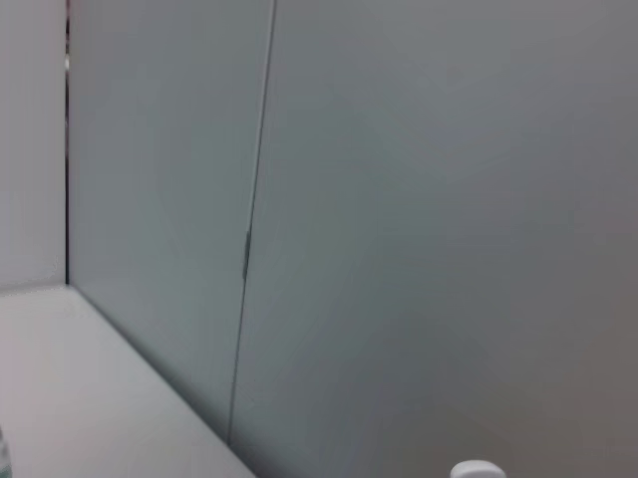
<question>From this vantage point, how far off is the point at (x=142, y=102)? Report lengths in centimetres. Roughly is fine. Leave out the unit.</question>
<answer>67</answer>
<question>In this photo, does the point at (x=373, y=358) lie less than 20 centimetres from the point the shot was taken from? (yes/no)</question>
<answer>no</answer>
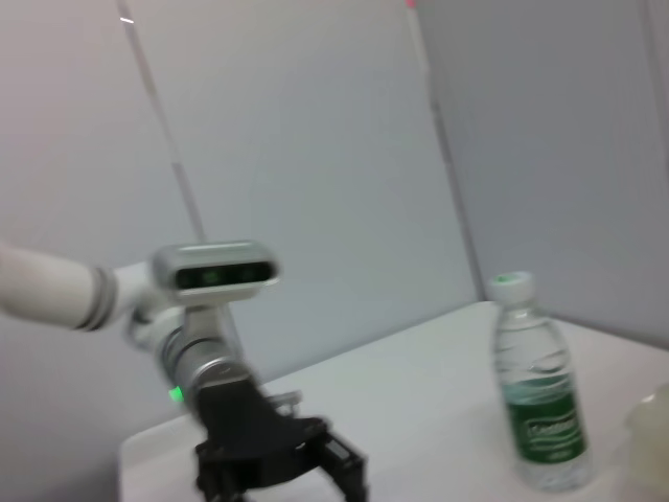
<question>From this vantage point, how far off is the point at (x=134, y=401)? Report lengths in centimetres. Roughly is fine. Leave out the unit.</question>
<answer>86</answer>
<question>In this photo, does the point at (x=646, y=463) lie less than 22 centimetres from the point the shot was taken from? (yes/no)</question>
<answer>no</answer>
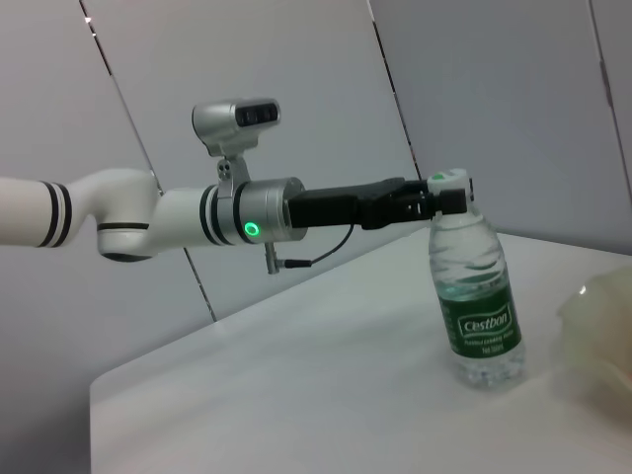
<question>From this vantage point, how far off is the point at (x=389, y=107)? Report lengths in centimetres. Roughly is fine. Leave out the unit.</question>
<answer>98</answer>
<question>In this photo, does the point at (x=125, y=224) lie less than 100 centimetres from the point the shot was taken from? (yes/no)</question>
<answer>yes</answer>
